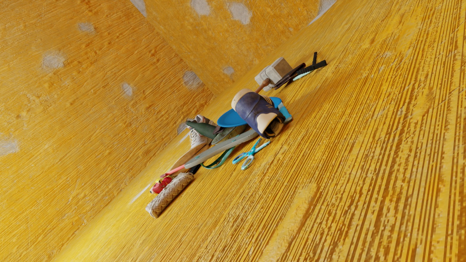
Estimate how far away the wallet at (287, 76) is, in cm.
125.4
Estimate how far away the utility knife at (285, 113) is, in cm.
93.2
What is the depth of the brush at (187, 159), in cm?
132.8
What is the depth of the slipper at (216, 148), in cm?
101.8
